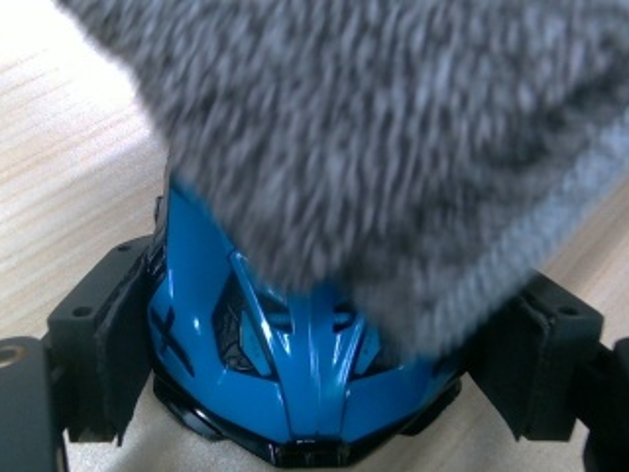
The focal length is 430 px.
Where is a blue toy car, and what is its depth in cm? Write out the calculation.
Pixel: (278, 378)
Endpoints: (147, 281), (390, 435)
Size in the image = sqrt((390 - 147)^2 + (435 - 281)^2) = 288 px
Actual size ≈ 5.0 cm
Distance from the camera = focal length * actual size / size in the image = 430 * 5.0 / 288 = 7.5 cm
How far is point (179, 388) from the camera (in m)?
0.074
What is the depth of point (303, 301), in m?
0.076
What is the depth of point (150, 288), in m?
0.078
